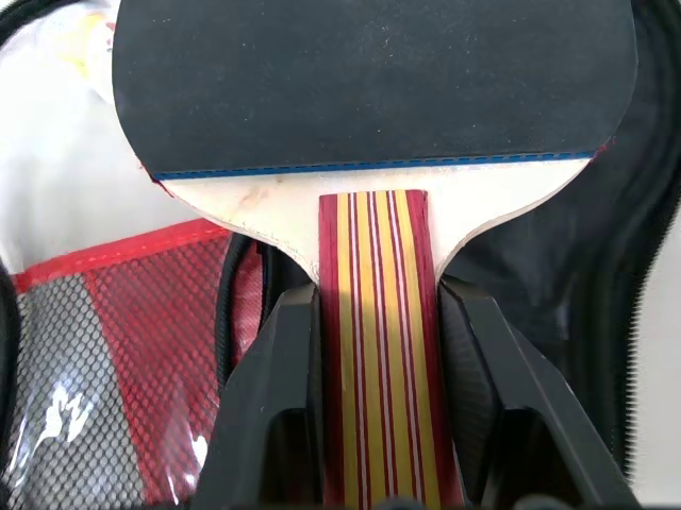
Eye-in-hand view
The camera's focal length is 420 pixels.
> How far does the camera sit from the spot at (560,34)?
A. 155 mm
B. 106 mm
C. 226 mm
B
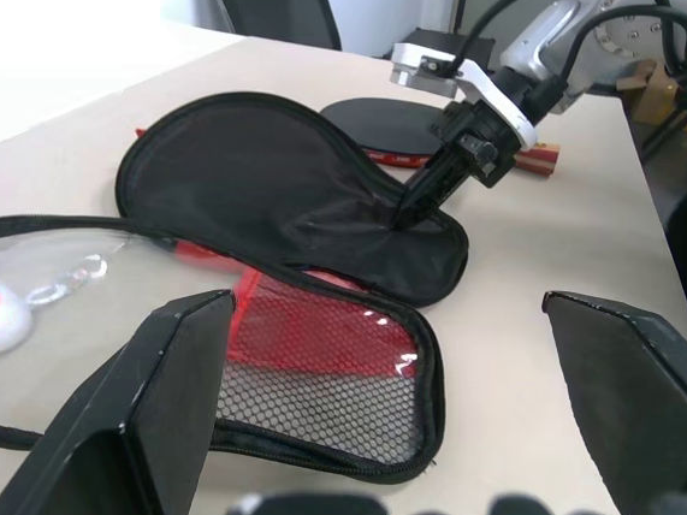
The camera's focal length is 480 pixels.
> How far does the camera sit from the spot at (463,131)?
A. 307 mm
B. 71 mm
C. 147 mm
A
